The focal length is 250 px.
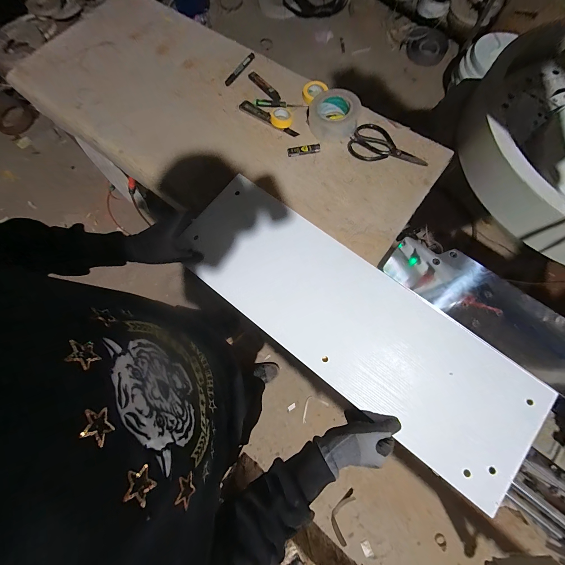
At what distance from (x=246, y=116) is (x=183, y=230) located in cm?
37.7

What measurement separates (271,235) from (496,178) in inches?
20.89

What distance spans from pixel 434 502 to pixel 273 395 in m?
0.87

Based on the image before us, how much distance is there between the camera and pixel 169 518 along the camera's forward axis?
205mm

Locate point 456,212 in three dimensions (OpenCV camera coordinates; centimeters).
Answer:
(103.6, -41.4, 151.9)

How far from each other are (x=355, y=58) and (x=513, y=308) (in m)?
2.05

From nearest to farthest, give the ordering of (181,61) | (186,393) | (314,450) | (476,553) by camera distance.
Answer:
1. (186,393)
2. (314,450)
3. (181,61)
4. (476,553)

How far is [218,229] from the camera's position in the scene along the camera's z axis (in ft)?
1.93

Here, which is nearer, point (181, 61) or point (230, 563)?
point (230, 563)

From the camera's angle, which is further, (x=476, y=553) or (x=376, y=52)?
(x=376, y=52)

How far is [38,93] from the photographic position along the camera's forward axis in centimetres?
71.7

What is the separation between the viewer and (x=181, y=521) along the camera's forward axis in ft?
0.71

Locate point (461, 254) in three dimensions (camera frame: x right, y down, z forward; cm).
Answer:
(54.1, -8.4, 76.9)

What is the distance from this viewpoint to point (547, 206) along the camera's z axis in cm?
50.4

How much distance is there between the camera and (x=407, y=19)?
178.2 centimetres

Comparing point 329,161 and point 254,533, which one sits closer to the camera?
point 254,533

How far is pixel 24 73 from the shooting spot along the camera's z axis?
0.79 metres

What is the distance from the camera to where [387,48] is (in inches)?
72.93

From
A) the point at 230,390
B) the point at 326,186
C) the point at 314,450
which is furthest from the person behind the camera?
the point at 326,186

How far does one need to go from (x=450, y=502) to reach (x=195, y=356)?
1.61m

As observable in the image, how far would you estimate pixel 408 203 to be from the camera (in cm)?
59.0

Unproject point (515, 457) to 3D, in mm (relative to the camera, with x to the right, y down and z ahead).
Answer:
(401, 301, 439)

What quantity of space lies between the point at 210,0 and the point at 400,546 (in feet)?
11.81
